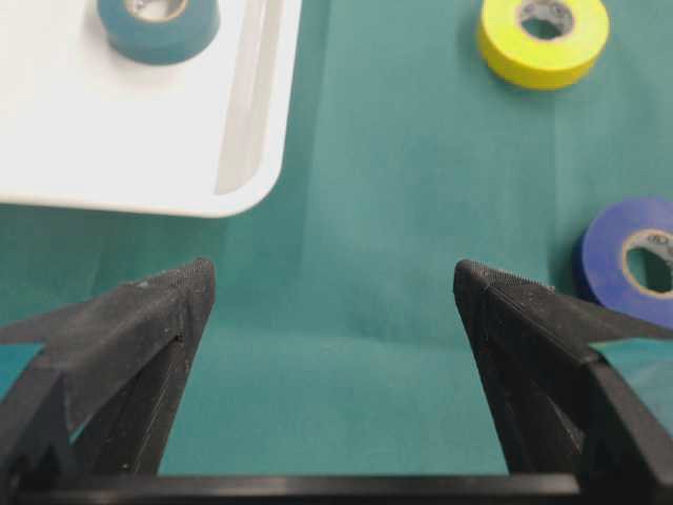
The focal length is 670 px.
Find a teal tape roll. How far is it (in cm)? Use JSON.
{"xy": [169, 37], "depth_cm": 38.4}
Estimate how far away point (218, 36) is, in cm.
40.6
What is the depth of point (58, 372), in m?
0.090
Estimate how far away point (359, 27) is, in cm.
41.2
